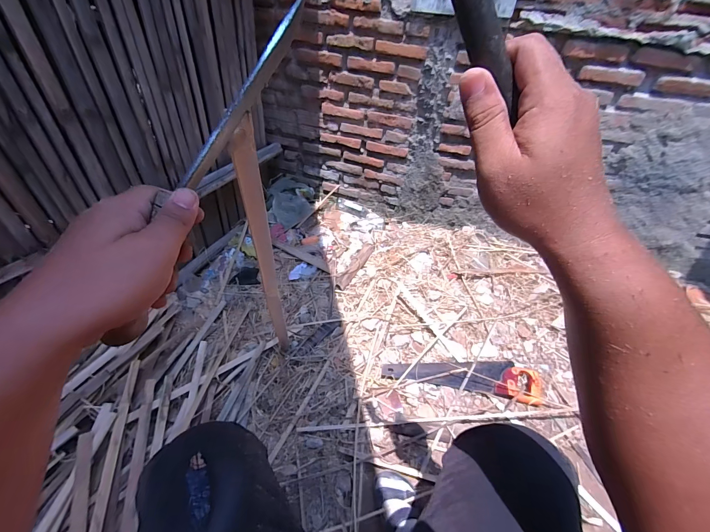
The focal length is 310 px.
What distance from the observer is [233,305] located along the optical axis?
112.7 cm

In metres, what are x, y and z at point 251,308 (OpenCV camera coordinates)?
(-0.372, 0.154, 1.124)

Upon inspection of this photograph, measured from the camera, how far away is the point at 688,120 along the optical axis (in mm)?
1226

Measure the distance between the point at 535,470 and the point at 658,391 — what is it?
1.094ft

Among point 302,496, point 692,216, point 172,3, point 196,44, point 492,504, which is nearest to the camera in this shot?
point 492,504

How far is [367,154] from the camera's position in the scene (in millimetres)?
1540

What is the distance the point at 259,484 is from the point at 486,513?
11.88 inches

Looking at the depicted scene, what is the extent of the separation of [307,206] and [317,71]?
23.79 inches

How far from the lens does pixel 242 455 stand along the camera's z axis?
1.484 feet

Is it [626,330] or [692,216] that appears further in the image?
[692,216]

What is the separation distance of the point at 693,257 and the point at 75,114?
7.883 feet

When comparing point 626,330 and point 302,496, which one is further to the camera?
point 302,496

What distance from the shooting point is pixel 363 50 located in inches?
51.55

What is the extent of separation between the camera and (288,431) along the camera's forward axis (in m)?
0.84

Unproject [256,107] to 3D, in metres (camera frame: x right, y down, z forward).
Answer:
(-0.455, -0.732, 1.450)

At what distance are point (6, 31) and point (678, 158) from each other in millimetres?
2131

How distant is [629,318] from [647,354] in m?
0.02

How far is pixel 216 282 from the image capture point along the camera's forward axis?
1.22m

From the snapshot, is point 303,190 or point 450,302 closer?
point 450,302

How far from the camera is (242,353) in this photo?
973mm

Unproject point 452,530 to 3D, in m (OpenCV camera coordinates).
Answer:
(0.126, 0.341, 0.404)

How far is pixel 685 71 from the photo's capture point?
115.2 centimetres

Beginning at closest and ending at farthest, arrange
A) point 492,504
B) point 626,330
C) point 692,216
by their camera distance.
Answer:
point 626,330 → point 492,504 → point 692,216
